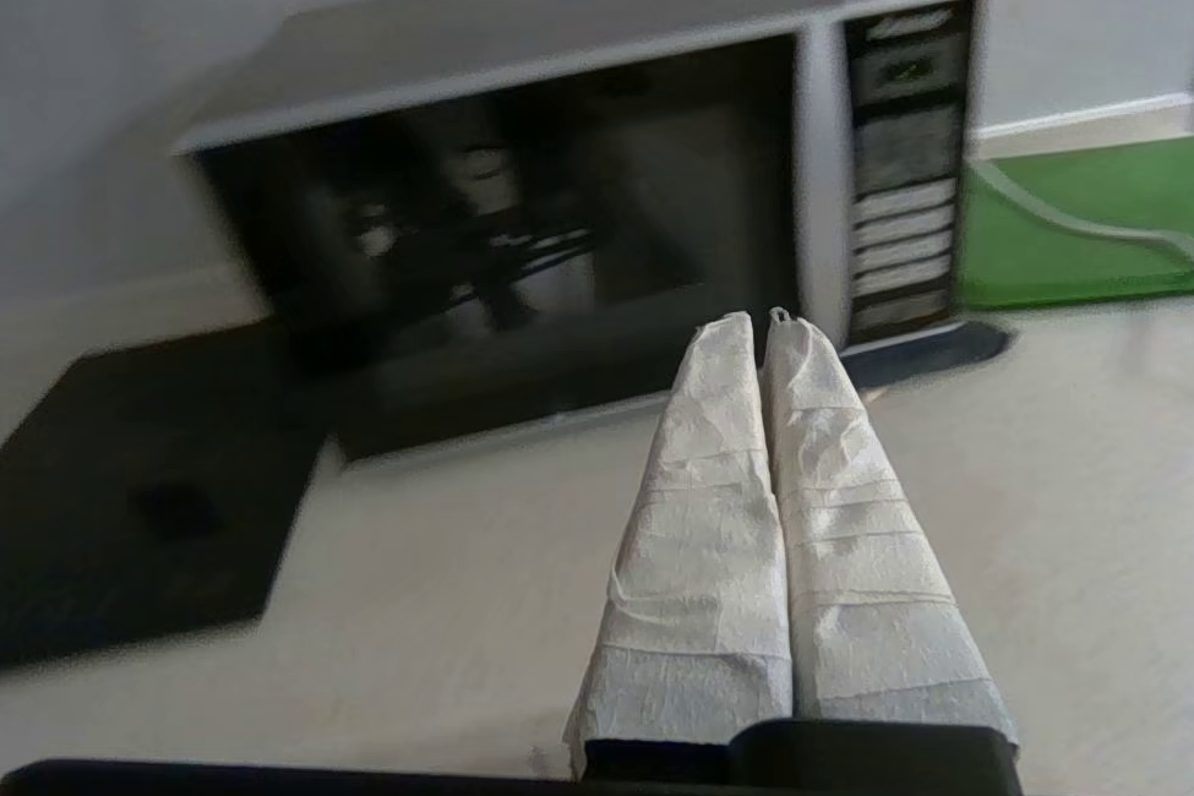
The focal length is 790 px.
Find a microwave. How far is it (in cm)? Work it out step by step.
Position in the image: (541, 164)
Opposite edges: (239, 252), (970, 112)
Size in the image = sqrt((970 - 239)**2 + (252 - 112)**2) = 744 px
Real size ~ 47.0 cm
Distance = focal length * real size / size in the image = 790 * 47.0 / 744 = 49.9 cm
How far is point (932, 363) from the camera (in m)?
0.615
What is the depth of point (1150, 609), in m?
0.430
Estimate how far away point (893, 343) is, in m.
0.611
